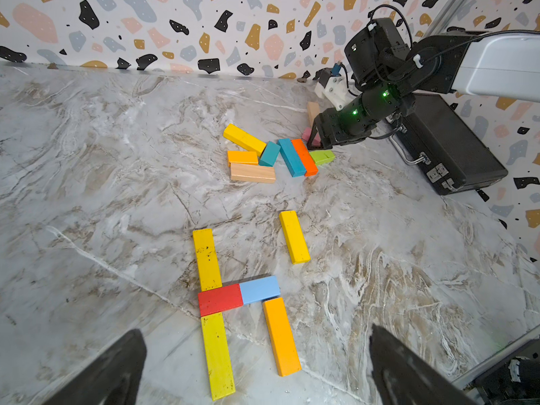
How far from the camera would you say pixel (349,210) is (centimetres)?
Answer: Roughly 48.5 cm from the viewpoint.
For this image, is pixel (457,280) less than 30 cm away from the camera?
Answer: No
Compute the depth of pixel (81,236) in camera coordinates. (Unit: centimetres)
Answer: It's 30.9 cm away.
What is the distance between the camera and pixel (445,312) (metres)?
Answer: Approximately 0.431 m.
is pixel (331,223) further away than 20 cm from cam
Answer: Yes
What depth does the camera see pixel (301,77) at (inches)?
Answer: Roughly 28.4 in.
